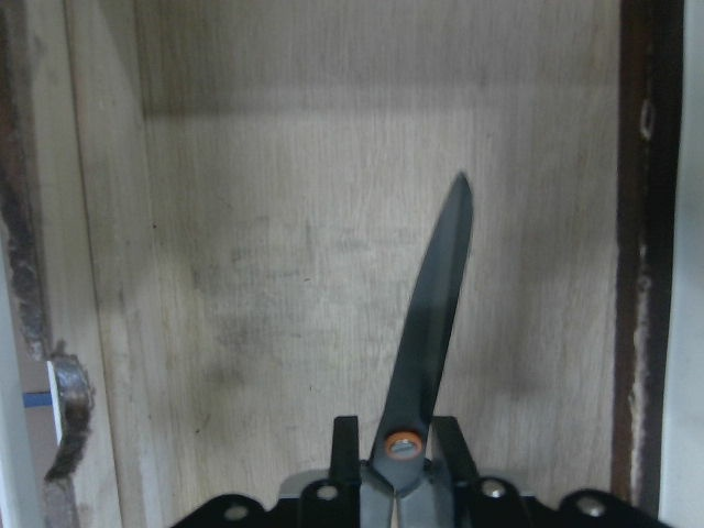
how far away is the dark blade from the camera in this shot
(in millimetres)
136 millimetres
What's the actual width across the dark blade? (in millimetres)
12 millimetres
